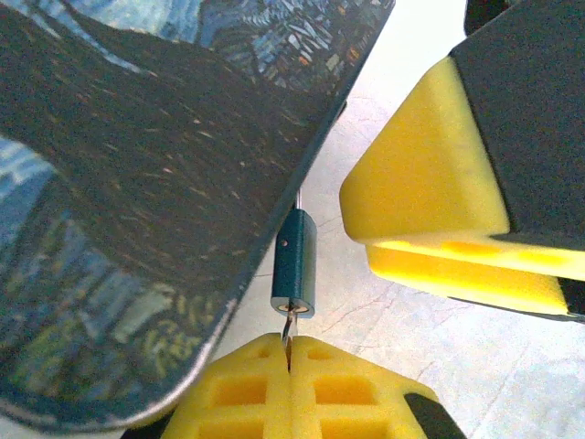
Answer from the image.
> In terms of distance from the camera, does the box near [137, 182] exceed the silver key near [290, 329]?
No
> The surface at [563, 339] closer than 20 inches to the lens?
Yes
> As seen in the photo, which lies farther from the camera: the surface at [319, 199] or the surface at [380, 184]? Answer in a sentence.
The surface at [319, 199] is further.
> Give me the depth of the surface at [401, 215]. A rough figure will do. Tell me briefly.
3 inches or so.
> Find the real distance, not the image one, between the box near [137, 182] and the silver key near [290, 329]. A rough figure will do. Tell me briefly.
Looks like 2 inches.
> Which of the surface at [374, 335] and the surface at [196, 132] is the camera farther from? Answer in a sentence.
That's the surface at [374, 335].
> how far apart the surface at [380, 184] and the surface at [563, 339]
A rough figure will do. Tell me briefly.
Estimated: 11 inches.
